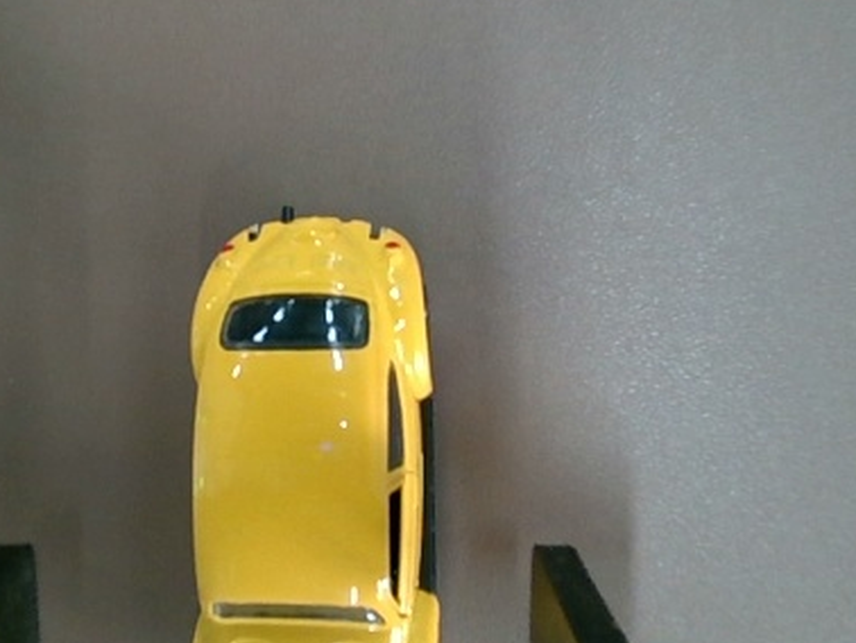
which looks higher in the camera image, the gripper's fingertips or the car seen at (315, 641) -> the gripper's fingertips
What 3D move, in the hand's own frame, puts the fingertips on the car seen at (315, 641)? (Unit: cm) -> right by 0.6 centimeters, down by 0.7 centimeters and back by 1.4 centimeters
